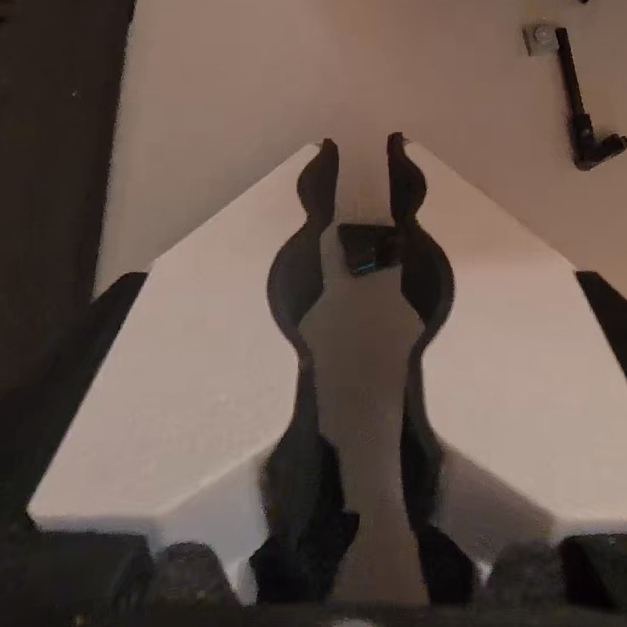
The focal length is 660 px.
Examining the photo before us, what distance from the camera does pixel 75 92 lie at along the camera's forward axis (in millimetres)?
167

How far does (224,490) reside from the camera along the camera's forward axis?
7.1 cm

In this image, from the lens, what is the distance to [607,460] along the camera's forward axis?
70 mm

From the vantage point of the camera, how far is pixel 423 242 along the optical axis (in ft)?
0.33

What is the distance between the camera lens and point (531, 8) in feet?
0.57

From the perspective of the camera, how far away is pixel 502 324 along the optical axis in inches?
3.37
